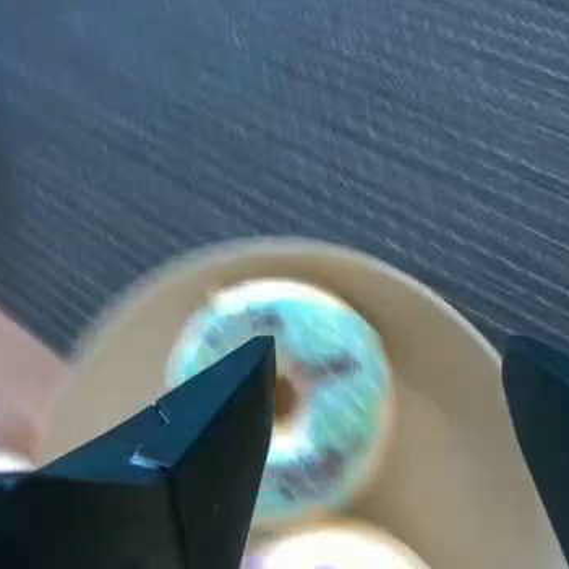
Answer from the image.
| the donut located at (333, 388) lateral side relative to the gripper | left |
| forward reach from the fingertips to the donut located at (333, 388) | 5.8 cm |
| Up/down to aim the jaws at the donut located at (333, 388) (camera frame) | down |
